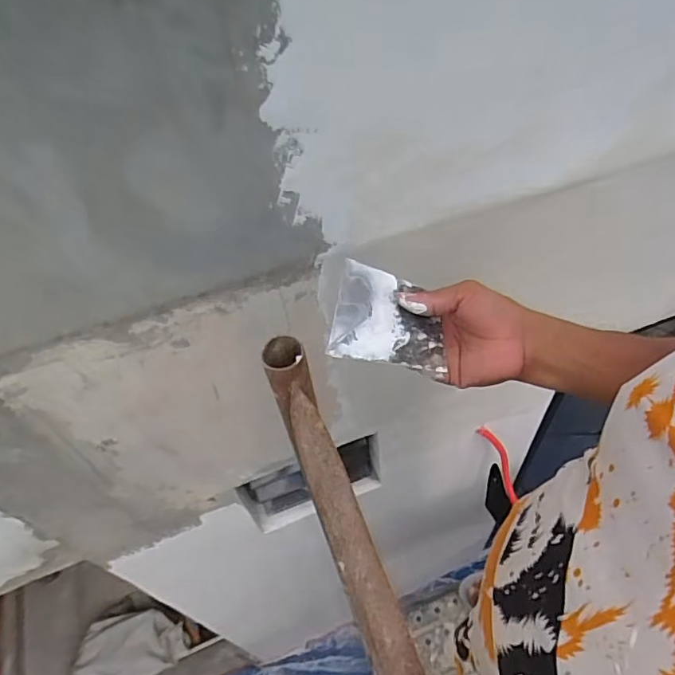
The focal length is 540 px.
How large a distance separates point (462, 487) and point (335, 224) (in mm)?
1595

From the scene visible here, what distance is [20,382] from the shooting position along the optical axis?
751 mm

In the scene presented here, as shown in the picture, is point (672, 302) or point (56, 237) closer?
point (56, 237)

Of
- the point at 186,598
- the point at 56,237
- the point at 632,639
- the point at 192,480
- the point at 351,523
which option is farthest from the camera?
the point at 186,598

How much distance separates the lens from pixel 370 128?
59.3cm

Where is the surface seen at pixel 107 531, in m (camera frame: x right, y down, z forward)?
(-0.476, 0.406, 1.199)

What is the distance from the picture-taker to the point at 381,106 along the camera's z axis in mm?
565

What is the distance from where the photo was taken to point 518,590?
1.123ft

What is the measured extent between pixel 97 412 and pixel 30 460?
0.485 feet

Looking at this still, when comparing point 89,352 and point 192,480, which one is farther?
point 192,480

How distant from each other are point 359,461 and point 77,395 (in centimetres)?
83.4

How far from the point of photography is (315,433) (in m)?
0.505

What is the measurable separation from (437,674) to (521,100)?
1344mm

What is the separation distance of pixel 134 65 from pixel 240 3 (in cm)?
10.6

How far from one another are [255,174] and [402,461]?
1169 millimetres

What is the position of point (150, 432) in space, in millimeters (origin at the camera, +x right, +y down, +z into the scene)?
(-316, 161, 965)

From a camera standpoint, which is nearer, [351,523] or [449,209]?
[351,523]

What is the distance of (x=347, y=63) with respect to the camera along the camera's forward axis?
50.6 centimetres

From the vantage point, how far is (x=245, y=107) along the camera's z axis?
541 mm

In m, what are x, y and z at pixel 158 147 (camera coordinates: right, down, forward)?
(-0.174, -0.188, 0.547)

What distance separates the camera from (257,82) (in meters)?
0.526

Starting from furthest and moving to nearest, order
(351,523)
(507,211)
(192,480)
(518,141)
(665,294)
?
(665,294) > (192,480) > (507,211) > (518,141) > (351,523)

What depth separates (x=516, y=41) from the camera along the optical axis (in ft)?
1.766
